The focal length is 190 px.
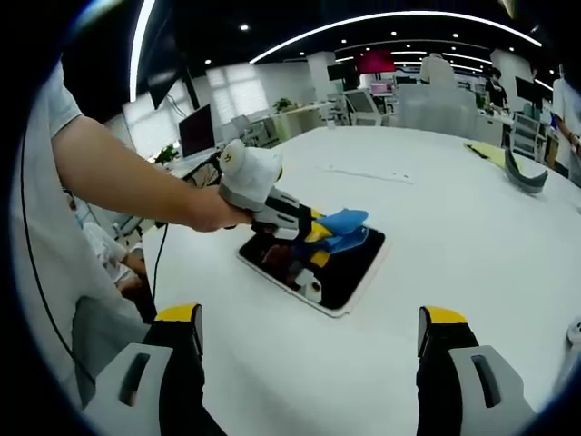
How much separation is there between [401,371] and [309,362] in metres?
0.10

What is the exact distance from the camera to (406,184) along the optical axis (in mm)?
396

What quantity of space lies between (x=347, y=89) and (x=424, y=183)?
2.00 meters

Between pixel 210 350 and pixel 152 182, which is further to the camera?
pixel 210 350

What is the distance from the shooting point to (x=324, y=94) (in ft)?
16.35

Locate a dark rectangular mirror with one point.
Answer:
(349,272)

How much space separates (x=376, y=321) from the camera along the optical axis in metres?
0.19

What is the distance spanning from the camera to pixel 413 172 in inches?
17.10

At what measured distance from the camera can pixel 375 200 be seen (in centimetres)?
37.8

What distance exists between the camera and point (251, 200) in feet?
0.74

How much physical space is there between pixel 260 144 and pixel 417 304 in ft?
14.93

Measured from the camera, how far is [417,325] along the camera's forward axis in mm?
167

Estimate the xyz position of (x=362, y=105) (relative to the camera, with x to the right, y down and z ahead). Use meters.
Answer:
(0.687, -1.321, 1.792)

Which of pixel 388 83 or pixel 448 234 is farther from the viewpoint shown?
pixel 388 83

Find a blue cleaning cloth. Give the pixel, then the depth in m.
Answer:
(345,222), 0.290 m

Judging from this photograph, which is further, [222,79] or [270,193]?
[222,79]

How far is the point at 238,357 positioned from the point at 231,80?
547.2cm

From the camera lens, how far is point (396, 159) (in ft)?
1.69

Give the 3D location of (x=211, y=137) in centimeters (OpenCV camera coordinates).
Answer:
(-41.5, -39.2, 74.9)
